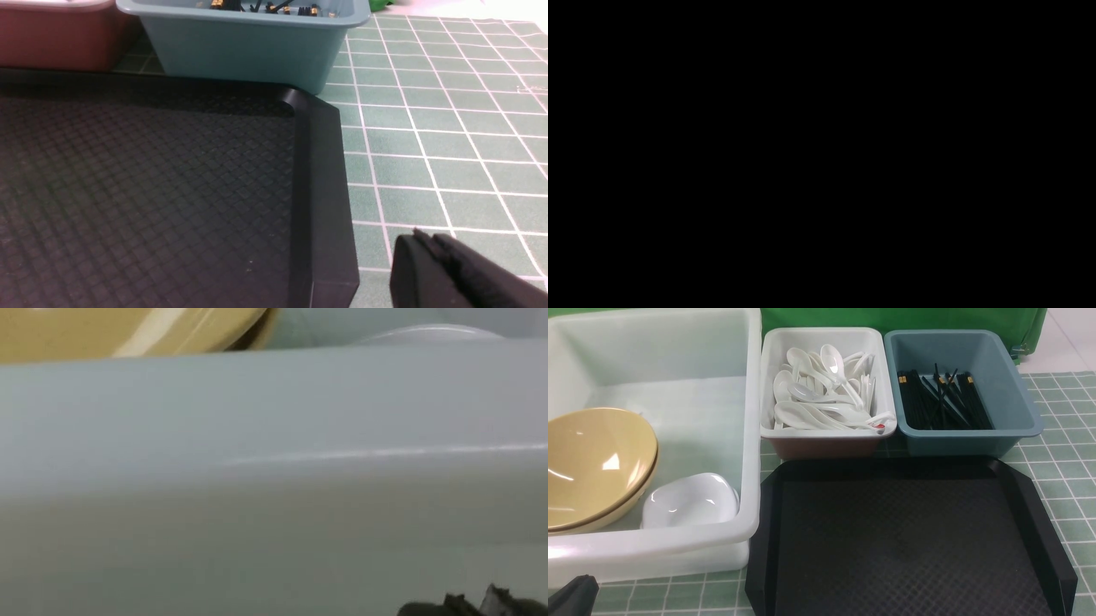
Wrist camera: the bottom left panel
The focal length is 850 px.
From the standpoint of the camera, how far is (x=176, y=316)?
0.319 meters

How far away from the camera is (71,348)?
1.114 ft

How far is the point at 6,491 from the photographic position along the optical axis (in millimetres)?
125

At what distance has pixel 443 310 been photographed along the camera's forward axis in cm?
45.6
